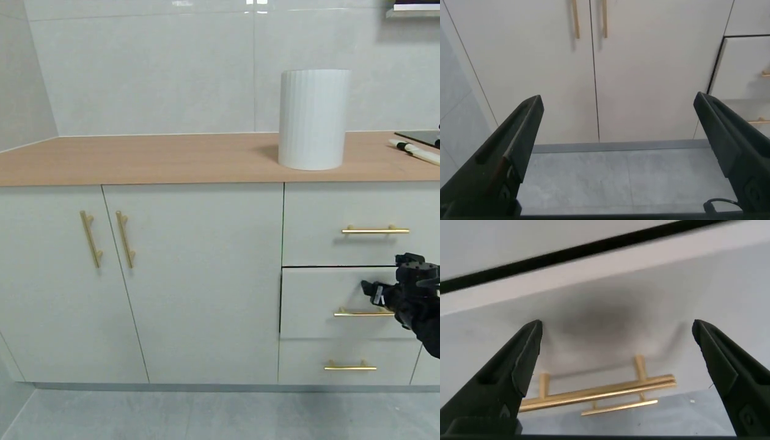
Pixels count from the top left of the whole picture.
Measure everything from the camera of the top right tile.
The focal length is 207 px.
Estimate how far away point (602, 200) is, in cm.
86.3
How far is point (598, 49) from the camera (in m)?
0.671
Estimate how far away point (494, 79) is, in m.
0.716
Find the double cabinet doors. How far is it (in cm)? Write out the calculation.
Pixel: (589, 57)
Edges: (475, 69), (712, 69)
Apparent size = 712 − 475 = 237 px
True size ≈ 82.2 cm
Distance = focal length × true size / apparent size = 207 × 82.2 / 237 = 71.8 cm
